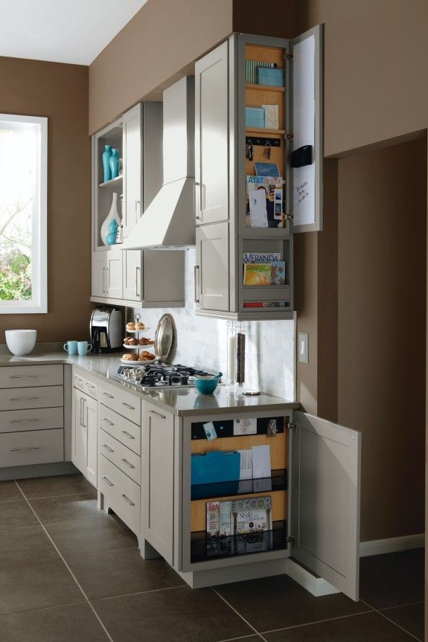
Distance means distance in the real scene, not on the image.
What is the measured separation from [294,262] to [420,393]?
0.96m

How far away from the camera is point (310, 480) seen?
10.9 feet

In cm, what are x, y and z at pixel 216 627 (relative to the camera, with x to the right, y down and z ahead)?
(1, 126, 299)

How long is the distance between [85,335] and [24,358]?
0.73 metres

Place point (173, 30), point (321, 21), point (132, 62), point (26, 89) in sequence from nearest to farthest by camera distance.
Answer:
1. point (321, 21)
2. point (173, 30)
3. point (132, 62)
4. point (26, 89)

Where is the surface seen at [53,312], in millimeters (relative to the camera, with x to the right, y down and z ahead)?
(-1296, -72, 5855)

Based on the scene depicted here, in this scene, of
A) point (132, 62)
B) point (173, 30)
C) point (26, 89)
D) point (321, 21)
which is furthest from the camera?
point (26, 89)

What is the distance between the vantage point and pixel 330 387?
10.8 feet

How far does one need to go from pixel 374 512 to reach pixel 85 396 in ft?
7.02

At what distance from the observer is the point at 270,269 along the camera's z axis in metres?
3.40

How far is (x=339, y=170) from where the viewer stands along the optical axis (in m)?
3.30

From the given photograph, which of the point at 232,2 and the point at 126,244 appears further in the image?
the point at 126,244

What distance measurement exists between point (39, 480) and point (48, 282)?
62.1 inches

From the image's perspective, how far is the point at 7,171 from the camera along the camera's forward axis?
5.73 metres

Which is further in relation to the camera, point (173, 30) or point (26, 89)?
point (26, 89)

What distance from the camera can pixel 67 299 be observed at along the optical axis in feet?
19.3

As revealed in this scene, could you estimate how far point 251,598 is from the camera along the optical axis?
326cm

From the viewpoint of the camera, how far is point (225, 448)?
10.9 ft

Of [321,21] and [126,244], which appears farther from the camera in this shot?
[126,244]

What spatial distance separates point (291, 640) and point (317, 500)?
0.62 meters

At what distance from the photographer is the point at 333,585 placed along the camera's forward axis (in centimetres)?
311

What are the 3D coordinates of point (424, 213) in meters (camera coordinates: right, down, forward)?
(1.06, -0.54, 3.64)

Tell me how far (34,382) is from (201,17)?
279 centimetres
